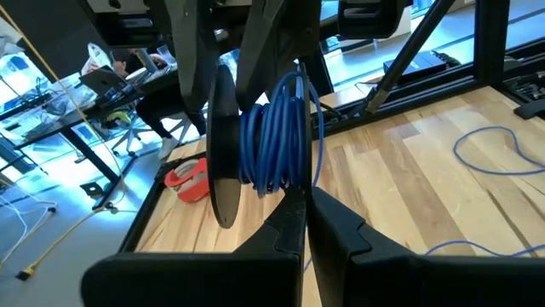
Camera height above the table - 13.1 in.
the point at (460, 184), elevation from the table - 0.0 in.
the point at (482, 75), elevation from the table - 0.8 in.
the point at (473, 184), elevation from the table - 0.0 in.
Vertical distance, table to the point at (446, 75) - 0.7 in.
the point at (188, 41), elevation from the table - 12.5 in.
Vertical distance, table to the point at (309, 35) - 11.4 in.
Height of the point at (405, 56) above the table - 4.0 in.
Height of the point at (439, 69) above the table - 0.7 in.
